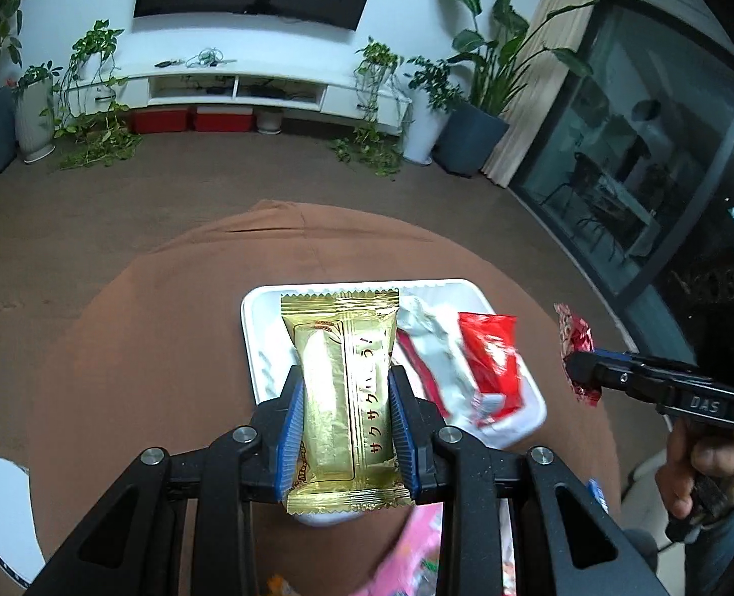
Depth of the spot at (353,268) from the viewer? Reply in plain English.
It's 44.3 cm away.
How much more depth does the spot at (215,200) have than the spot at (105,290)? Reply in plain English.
112.2 cm more distance.
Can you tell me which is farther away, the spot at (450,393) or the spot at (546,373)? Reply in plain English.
The spot at (546,373) is further away.
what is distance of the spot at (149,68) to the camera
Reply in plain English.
It's about 114.1 cm away.
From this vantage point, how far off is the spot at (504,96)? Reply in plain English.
It's roughly 192.2 cm from the lens.
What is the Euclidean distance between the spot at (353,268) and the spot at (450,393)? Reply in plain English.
My estimate is 22.1 cm.
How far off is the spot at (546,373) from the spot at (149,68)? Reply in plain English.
They're about 231.5 cm apart.
